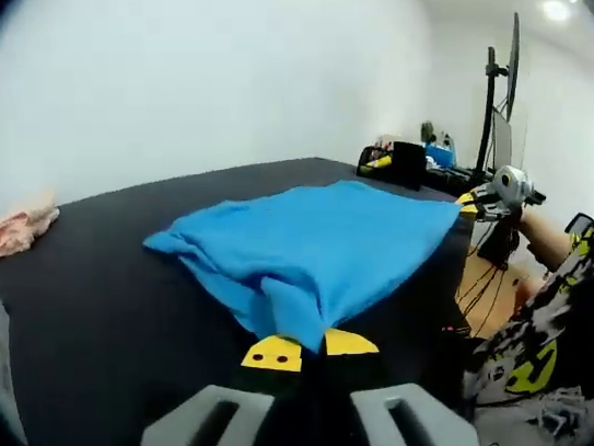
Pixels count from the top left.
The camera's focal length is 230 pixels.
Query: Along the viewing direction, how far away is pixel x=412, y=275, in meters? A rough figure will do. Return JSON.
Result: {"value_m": 0.25}
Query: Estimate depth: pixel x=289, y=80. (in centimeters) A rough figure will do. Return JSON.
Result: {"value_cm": 73}
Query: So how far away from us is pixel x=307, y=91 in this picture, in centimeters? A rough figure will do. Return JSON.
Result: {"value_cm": 81}
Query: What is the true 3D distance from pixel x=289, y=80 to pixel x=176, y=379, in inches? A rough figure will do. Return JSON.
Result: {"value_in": 34}
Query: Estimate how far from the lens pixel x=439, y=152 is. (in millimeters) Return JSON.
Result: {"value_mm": 1428}
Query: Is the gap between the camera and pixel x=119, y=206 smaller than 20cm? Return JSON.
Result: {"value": false}
